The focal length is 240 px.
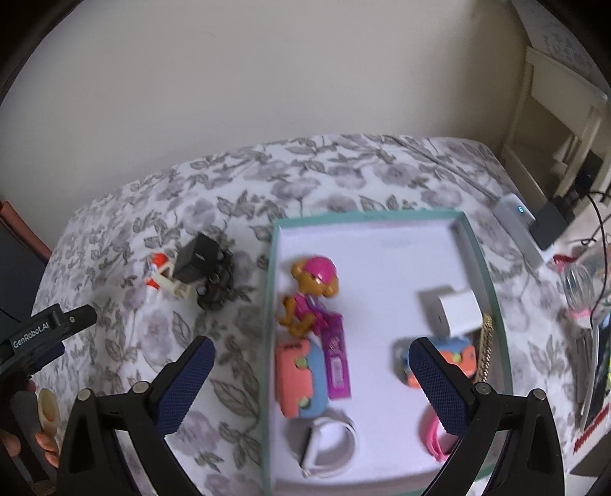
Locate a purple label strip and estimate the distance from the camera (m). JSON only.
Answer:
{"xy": [338, 363], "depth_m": 0.194}

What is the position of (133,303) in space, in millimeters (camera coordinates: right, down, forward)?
(-259, 51, 272)

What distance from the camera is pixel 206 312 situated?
0.25m

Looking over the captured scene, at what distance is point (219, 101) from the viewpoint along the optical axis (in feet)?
1.12

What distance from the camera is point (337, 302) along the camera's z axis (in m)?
0.23

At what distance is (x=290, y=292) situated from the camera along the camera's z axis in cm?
24.7

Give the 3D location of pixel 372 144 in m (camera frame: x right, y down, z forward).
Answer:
(0.111, -0.221, 0.364)

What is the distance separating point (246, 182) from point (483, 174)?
1.347ft

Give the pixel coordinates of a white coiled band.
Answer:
(325, 439)

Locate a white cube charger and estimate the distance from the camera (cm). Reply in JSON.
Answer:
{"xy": [451, 311], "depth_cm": 18.4}

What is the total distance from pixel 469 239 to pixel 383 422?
0.22 meters

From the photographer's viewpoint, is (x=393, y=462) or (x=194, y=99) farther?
(x=194, y=99)

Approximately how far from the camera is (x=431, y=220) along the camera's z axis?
25.3 centimetres

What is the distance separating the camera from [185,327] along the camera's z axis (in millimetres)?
245

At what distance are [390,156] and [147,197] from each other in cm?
48.7

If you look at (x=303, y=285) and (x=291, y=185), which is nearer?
(x=303, y=285)

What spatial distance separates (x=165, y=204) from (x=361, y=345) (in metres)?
0.41

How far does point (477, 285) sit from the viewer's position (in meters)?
0.21

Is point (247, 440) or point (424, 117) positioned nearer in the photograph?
point (247, 440)

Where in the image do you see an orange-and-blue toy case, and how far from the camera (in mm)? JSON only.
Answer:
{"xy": [300, 382], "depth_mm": 182}

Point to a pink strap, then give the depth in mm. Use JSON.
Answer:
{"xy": [434, 439], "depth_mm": 141}

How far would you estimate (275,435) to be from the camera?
0.578 ft
